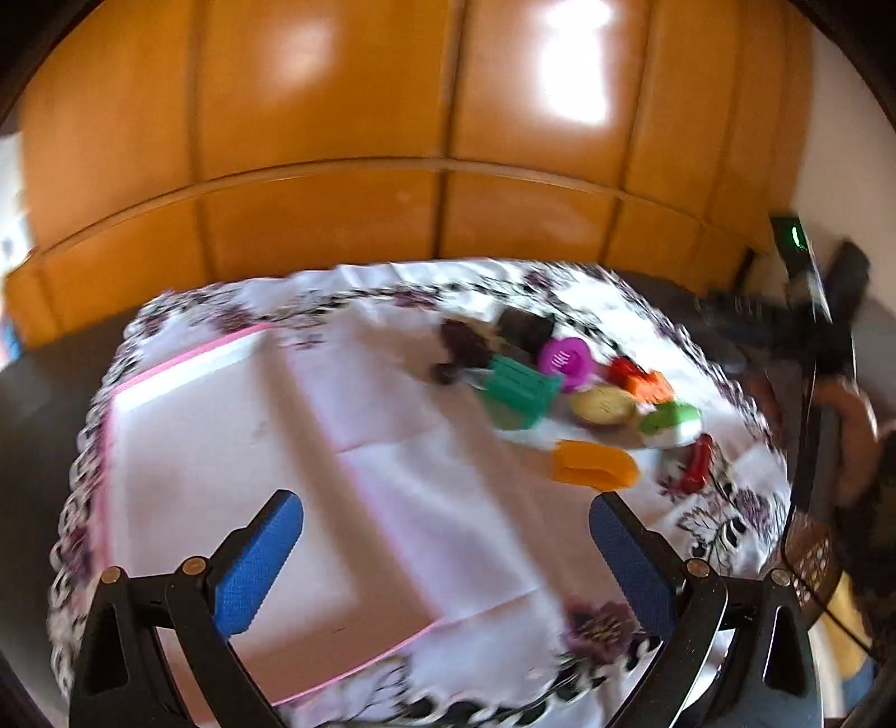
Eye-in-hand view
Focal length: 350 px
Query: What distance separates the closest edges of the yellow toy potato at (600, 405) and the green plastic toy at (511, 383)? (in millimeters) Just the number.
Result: 18
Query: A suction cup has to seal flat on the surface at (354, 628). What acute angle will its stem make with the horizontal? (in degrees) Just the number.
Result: 88
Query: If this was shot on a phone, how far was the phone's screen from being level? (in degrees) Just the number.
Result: 52
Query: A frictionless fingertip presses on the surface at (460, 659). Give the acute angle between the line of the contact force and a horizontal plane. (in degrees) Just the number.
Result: 88
